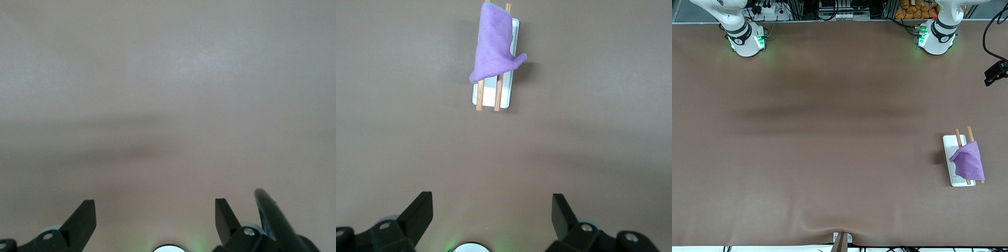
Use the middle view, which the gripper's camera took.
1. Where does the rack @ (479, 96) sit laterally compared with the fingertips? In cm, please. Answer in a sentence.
Seen from the wrist camera, the rack @ (479, 96) is offset from the fingertips by 4.8 cm to the left.
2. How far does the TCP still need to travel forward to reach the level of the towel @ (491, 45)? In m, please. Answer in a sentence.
Measured along the approach axis, the fingertips are short of the towel @ (491, 45) by 0.277 m.
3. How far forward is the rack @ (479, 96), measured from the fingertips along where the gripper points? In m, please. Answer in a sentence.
The gripper's remaining advance to be level with the rack @ (479, 96) is 0.307 m.
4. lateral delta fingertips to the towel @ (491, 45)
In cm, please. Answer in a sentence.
The lateral move that lines the hand up with the towel @ (491, 45) is 1.9 cm to the left.
